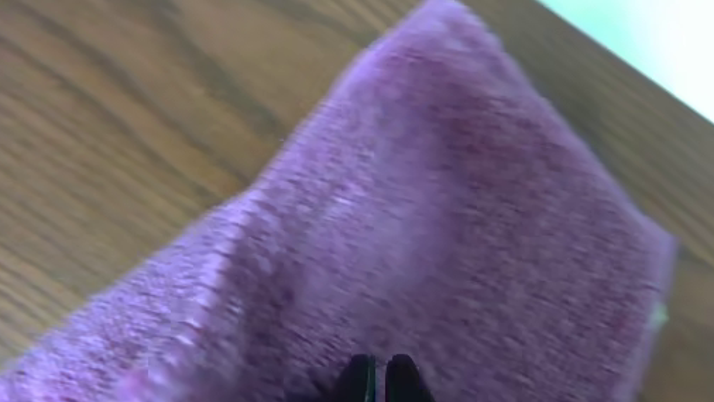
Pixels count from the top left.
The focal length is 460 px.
Question: In this image, which is closer: the point at (469, 392) or the point at (510, 71)?
Answer: point at (469, 392)

Question: Report the point-to-point distance between the cloth near (415, 243) and the point at (33, 81). Answer in inches. Number only.
Answer: 6.1

Question: So how far is the point at (31, 171) from the point at (469, 392)? Answer in inches. Number only.
Answer: 6.9

